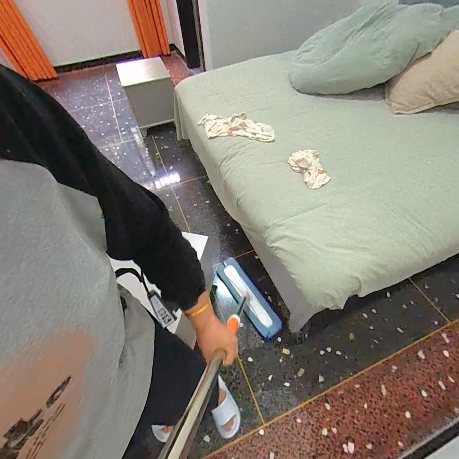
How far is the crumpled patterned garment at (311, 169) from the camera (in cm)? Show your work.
Opposite edges: (297, 151), (324, 185)
Actual size ≈ 18.7 cm
Apparent size = √((324 - 297)² + (185 - 151)²) = 43 px
Focal length ≈ 230 px
Depth = focal length · actual size / apparent size = 230 · 18.7 / 43 = 100.0 cm
